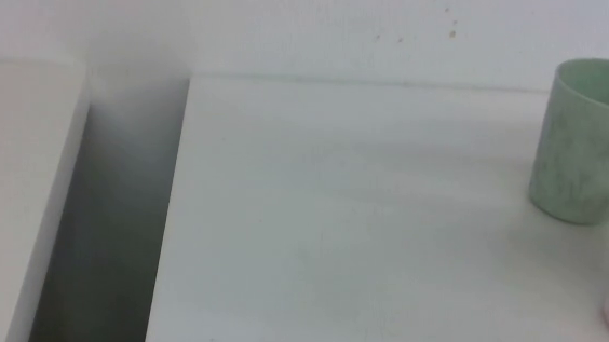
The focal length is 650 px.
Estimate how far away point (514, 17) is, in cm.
55.3
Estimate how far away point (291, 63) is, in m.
0.57
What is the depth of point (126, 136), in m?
0.61
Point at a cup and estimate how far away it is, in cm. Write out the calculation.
Location: (569, 185)
Endpoints: (569, 60), (569, 221)
Span in pixels = 221 - 60 = 161 px
True span ~ 10.3 cm
Depth = focal length * true span / span in pixels = 650 * 10.3 / 161 = 41.6 cm
